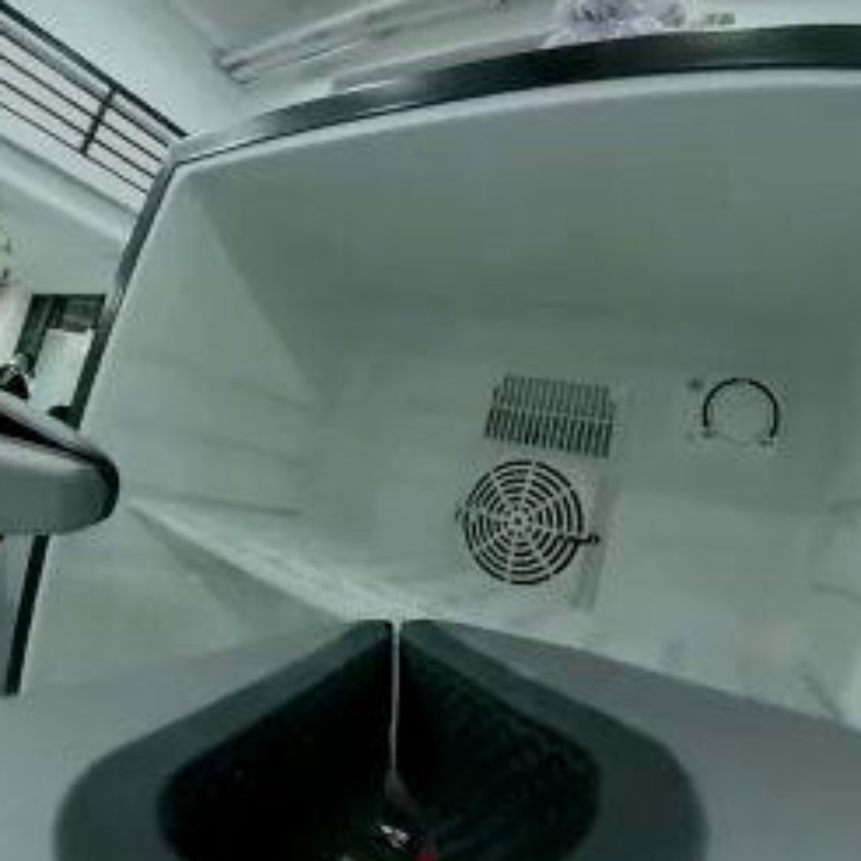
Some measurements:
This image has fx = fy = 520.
- For my lab report, what is the width of the round fan vent at x=519, y=519? Measure in centimeters. Roughly is fine.
- About 8 cm.
- Range to the round fan vent at x=519, y=519? Measure in centimeters. Roughly is fine.
- Depth: 33 cm.
